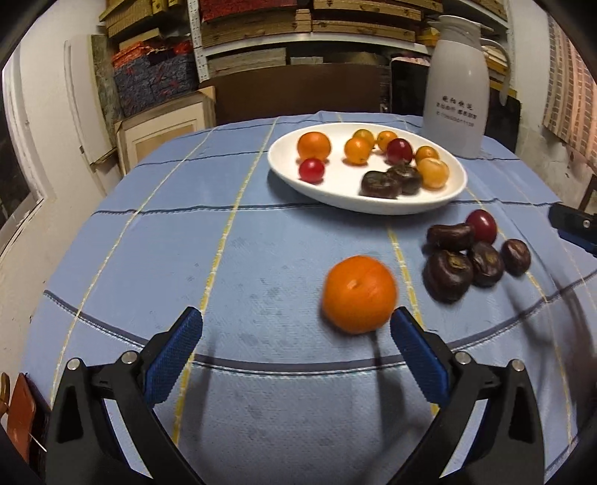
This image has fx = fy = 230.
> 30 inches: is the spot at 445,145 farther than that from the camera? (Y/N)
N
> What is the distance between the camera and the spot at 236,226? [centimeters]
22.5 centimeters
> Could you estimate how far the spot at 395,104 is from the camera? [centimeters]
92.6 centimeters
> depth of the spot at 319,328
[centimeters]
14.5 centimeters
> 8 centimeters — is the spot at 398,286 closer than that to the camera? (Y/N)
N
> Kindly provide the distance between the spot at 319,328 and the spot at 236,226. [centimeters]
13.2 centimeters
